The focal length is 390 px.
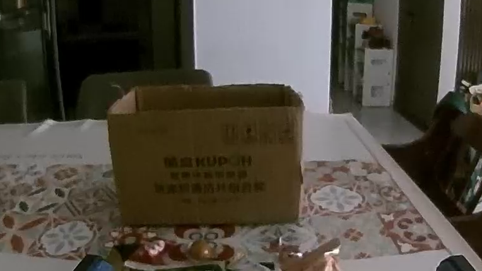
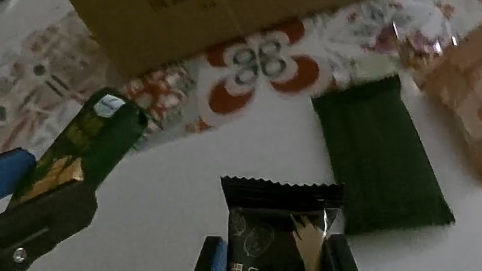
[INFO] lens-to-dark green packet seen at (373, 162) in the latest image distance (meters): 0.185
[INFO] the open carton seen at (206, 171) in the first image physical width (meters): 0.228
